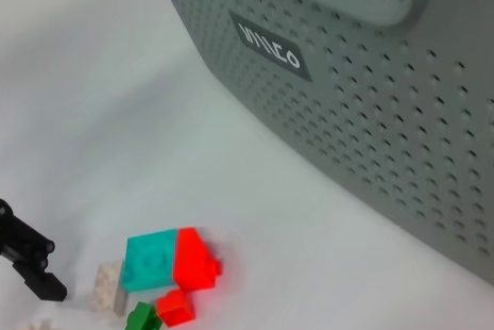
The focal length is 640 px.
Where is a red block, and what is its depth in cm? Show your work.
Pixel: (173, 308)
Edges: (159, 316), (189, 301)
Size in the image = √((189 - 159)² + (316 - 301)²) = 34 px
True size ≈ 1.7 cm
Distance from the camera = focal length × true size / size in the image = 640 × 1.7 / 34 = 32.0 cm
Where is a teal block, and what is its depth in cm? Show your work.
Pixel: (150, 252)
Edges: (147, 289), (150, 233)
Size in the image = √((150 - 147)² + (289 - 233)²) = 56 px
True size ≈ 3.1 cm
Distance from the camera = focal length × true size / size in the image = 640 × 3.1 / 56 = 35.4 cm
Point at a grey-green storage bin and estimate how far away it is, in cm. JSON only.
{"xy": [405, 98], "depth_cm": 22.1}
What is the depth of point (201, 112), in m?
0.429
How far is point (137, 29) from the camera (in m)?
0.527
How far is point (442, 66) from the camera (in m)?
0.192
